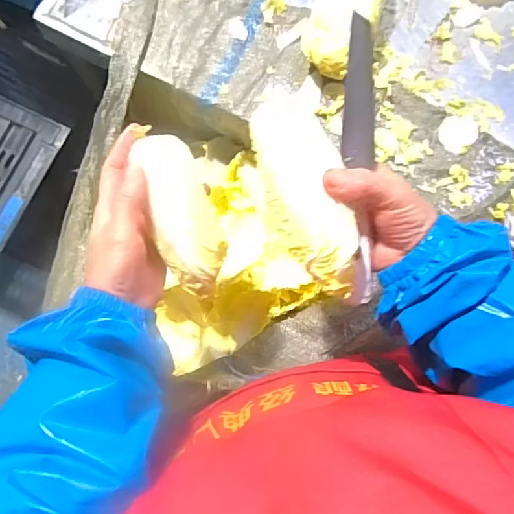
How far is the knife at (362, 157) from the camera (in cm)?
36.8
